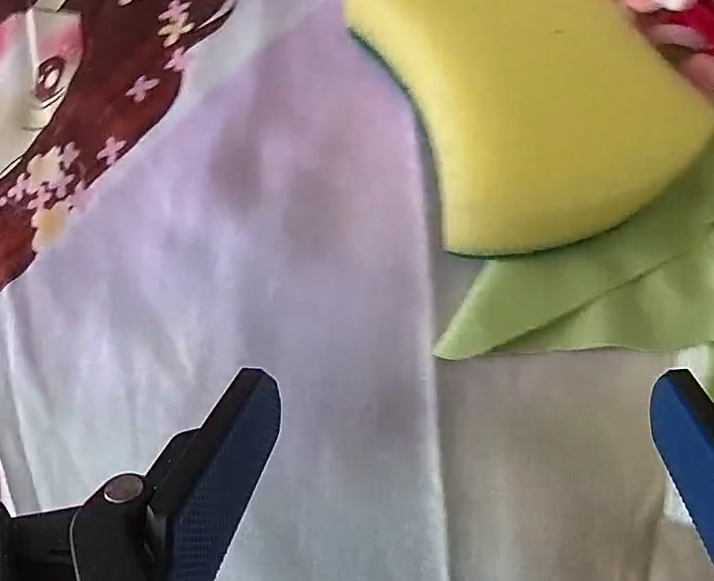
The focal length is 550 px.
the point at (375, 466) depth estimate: 13.4 centimeters
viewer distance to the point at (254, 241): 15.0 centimeters
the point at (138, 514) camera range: 7.5 centimeters
